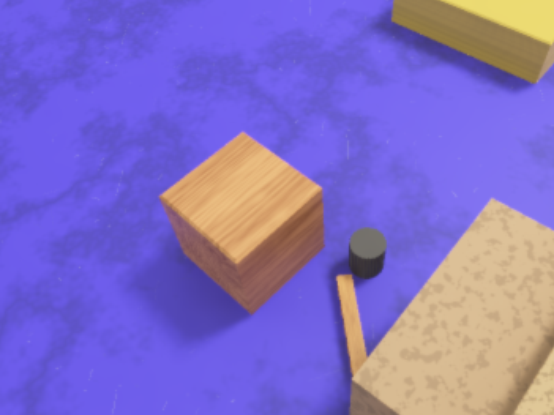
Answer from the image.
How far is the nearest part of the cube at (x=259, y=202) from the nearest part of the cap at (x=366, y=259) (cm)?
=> 1.6
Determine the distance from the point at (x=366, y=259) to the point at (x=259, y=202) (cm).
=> 6.6
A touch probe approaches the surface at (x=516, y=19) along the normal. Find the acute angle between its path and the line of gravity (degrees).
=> 1
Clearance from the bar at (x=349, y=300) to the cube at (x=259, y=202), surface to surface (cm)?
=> 2.0
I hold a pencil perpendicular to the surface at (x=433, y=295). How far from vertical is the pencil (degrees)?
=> 0
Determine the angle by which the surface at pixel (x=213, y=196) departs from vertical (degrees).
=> 90
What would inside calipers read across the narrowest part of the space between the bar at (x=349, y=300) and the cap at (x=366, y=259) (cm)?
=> 0.4
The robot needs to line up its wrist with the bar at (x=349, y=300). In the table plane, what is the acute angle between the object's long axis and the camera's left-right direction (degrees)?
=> 85
